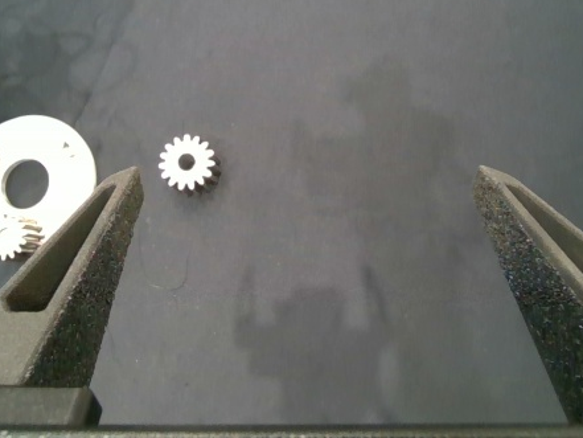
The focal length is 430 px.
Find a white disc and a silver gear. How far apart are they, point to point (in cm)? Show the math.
White disc: at (33, 138), depth ≈ 42.0 cm
Silver gear: at (19, 238), depth ≈ 37.8 cm
Gap in the image plane ≈ 9.6 cm
Depth gap = 42.0 − 37.8 = 4.2 cm
Distance = √(gap in the image plane² + depth gap²) = √(9.6² + 4.2²) = 10.5 cm
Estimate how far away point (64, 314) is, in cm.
7.7
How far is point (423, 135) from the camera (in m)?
0.394
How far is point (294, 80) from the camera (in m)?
0.414
